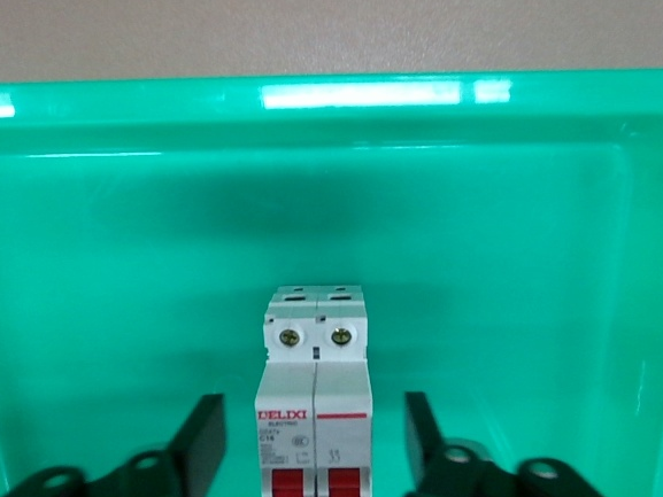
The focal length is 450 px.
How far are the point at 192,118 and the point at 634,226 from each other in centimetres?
17.5

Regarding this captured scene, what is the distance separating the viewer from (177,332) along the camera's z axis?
19.7 cm

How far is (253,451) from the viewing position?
21.2cm

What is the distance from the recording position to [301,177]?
18.0cm

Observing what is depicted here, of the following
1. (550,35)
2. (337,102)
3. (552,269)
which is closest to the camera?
(337,102)

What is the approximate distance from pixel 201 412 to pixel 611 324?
171mm

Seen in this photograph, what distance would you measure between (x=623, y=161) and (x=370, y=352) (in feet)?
0.426

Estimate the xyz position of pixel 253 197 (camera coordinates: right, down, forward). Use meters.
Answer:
(-0.032, -0.021, 0.183)

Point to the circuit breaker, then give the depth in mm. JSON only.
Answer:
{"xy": [314, 409], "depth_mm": 134}

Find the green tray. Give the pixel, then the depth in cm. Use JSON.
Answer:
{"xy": [547, 259], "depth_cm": 18.7}

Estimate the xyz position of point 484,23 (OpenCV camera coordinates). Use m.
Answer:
(0.058, -0.086, 0.167)

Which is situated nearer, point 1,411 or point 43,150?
point 43,150

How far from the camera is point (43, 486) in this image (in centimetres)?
10.2

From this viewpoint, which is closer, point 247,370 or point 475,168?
point 475,168

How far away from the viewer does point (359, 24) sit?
0.168 m

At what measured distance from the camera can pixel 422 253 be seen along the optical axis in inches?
7.37

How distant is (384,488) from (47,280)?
182 mm

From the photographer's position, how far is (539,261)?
0.613 ft

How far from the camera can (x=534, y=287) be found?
19.0 centimetres
